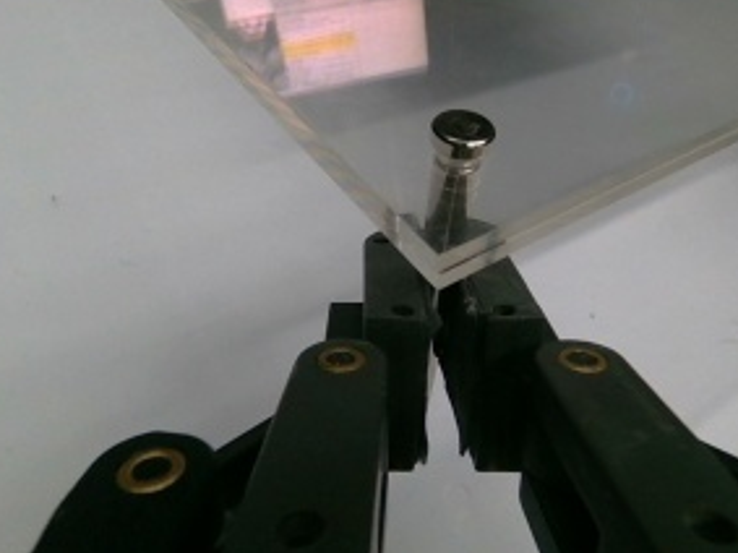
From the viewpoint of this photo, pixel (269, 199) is 18 centimeters away.
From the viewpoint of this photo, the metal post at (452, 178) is 9 centimeters away.
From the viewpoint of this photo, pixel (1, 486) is 12 centimeters away.
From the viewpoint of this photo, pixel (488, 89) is 21 centimeters away.
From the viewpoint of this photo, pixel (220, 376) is 14 centimeters away.
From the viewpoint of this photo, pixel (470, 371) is 8 centimeters away.
